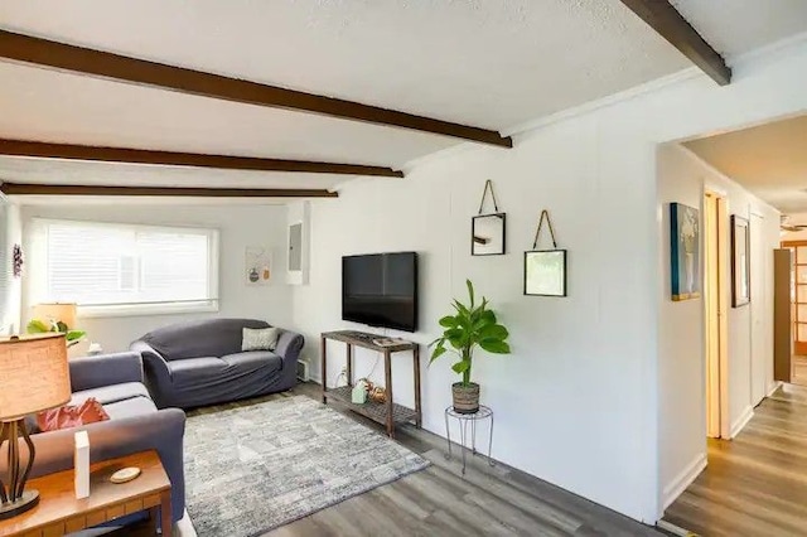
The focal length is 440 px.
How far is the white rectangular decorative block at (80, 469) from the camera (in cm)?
182.9
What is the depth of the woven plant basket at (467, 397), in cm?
317.6
